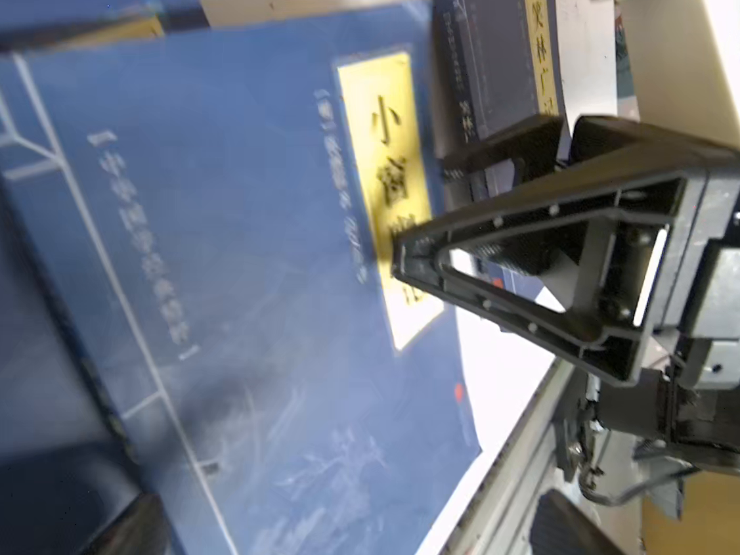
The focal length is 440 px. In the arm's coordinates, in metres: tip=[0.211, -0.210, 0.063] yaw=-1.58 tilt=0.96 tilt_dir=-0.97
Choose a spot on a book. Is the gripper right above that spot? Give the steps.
Book: pixel (215, 167)
Going straight down, the gripper lands at: (235, 465)
Offset right in the image ≈ -0.011 m
Offset up in the image ≈ 0.072 m
Image right, in the arm's axes = (cos(yaw), sin(yaw)) = (cos(-1.58), sin(-1.58)) = (-0.009, -1.000)
Image up, in the arm's axes = (-sin(yaw), cos(yaw)) = (1.000, -0.009)
Move = offset right × image right + offset up × image up = -0.011 × (-0.009, -1.000) + 0.072 × (1.000, -0.009) = (0.072, 0.010) m
New position = tip + move = (0.211, -0.210) + (0.072, 0.010) = (0.283, -0.200) m
Length of the move = √(0.072² + 0.010²) = 0.073 m
Lined up (within 0.02 m)? 0.073 ≥ 0.02, so no
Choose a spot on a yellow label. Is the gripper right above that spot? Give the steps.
Yellow label: pixel (377, 88)
Going straight down, the gripper lands at: (235, 465)
Offset right in the image ≈ 0.045 m
Offset up in the image ≈ 0.103 m
Image right, in the arm's axes = (cos(yaw), sin(yaw)) = (cos(-1.58), sin(-1.58)) = (-0.009, -1.000)
Image up, in the arm's axes = (-sin(yaw), cos(yaw)) = (1.000, -0.009)
Move = offset right × image right + offset up × image up = 0.045 × (-0.009, -1.000) + 0.103 × (1.000, -0.009) = (0.103, -0.046) m
New position = tip + move = (0.211, -0.210) + (0.103, -0.046) = (0.314, -0.256) m
Length of the move = √(0.103² + (-0.046)²) = 0.113 m
Lined up (within 0.02 m)? 0.113 ≥ 0.02, so no
